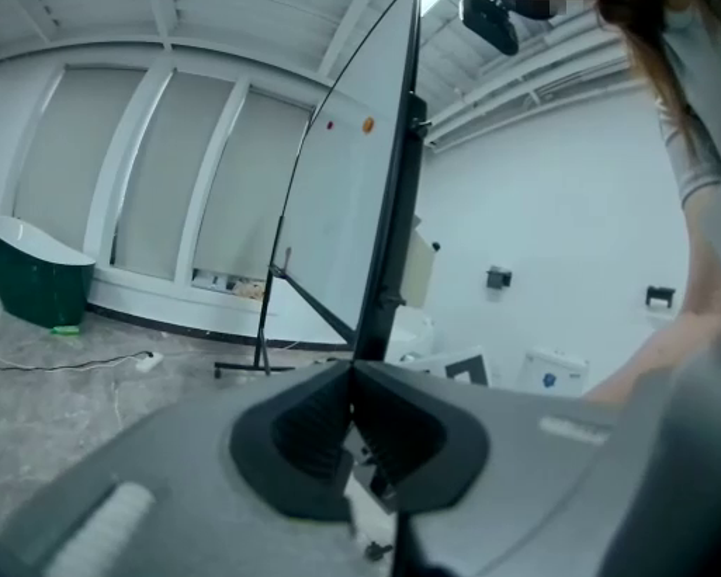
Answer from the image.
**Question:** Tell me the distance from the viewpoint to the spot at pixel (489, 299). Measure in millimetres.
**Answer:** about 1541 mm

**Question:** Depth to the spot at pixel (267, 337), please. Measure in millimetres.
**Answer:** about 1741 mm

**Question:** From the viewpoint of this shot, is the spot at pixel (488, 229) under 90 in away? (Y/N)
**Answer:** Y

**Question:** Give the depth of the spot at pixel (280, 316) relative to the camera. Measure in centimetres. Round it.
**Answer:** about 177 cm

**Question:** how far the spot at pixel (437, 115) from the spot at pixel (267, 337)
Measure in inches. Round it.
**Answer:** about 100 in

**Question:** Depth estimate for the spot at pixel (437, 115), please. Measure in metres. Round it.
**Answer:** about 1.52 m

